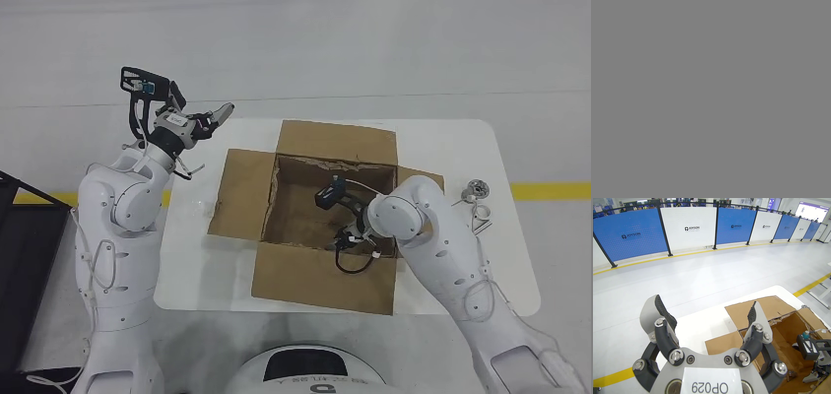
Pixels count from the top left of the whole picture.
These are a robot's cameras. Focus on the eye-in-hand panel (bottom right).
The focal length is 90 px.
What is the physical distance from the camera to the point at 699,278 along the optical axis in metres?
1.799

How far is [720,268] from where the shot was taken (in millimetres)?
2085

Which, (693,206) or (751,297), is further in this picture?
(693,206)

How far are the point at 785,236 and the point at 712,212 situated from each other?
12.783 ft

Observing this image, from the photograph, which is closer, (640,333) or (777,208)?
(640,333)

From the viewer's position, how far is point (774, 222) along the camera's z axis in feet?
10.035

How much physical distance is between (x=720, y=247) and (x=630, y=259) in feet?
8.689

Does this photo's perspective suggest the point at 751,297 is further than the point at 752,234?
No

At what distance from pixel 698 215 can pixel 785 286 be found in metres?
2.566

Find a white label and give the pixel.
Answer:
(709,383)

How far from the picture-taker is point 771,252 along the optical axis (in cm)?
294.0

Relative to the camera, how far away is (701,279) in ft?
5.835

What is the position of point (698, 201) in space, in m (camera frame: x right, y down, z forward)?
(-0.231, -2.319, 1.960)

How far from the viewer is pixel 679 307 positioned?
4.335ft

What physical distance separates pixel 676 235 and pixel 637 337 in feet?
7.742

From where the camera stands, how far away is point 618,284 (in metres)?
1.607

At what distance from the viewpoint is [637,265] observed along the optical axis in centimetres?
207.2

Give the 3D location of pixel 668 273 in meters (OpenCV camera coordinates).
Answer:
(-0.862, -0.520, 1.878)
